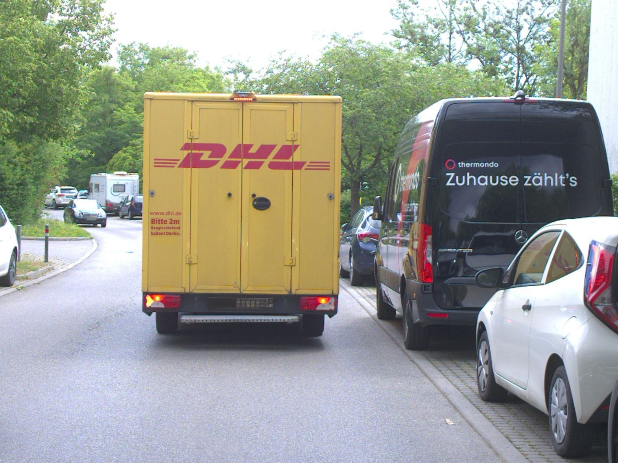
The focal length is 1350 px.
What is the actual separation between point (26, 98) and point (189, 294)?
1394cm

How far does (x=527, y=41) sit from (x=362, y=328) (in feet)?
157

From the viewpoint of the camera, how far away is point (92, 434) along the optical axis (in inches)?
356

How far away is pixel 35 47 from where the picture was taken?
79.7ft

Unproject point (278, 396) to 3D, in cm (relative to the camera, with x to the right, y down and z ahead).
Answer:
(-25, 134, 1106)

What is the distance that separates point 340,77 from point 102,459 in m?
28.5

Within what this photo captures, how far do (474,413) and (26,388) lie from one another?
3.79 m

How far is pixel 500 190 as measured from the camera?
12.8 m

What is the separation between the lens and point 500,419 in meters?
9.83

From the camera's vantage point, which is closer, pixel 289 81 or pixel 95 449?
pixel 95 449

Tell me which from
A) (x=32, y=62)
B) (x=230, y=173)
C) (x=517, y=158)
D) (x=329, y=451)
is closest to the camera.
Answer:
(x=329, y=451)

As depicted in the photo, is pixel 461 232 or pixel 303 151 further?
pixel 303 151

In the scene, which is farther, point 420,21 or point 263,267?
point 420,21

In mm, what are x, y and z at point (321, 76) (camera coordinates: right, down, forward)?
(334, -4264, 37265)

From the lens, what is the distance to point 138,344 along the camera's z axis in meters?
14.7

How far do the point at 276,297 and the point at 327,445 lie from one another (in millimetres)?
5149

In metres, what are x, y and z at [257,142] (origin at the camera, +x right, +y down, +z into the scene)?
(-0.53, -0.91, 13.80)

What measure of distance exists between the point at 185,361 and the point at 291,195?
2.02 meters

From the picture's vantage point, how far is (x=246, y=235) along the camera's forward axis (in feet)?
45.2

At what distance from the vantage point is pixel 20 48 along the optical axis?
24187mm

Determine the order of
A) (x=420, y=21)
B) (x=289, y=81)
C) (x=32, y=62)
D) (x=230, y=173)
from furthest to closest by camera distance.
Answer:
(x=420, y=21) → (x=289, y=81) → (x=32, y=62) → (x=230, y=173)

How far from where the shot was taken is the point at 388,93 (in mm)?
35308

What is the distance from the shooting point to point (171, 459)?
8.26 m
